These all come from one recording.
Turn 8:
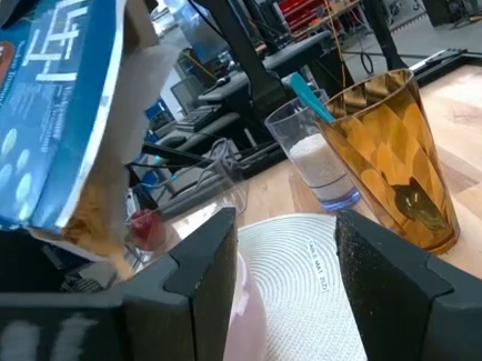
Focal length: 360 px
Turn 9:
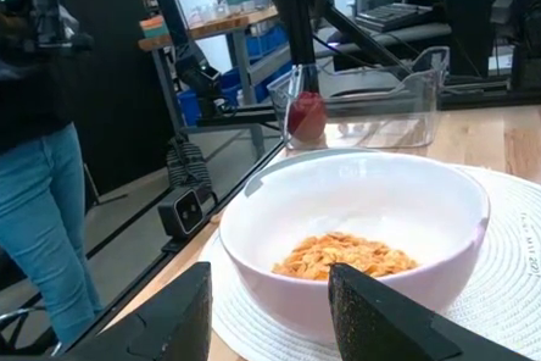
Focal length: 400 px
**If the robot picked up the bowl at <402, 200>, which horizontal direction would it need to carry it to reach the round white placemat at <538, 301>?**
Right

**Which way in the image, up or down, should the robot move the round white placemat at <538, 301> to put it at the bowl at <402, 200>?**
Up

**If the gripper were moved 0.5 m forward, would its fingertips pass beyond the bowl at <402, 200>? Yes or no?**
Yes

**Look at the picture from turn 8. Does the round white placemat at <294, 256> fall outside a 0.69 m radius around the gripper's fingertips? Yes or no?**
No

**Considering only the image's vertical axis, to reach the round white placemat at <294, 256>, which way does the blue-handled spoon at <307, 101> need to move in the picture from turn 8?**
Down

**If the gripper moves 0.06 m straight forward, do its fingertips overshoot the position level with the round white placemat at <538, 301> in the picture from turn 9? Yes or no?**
No

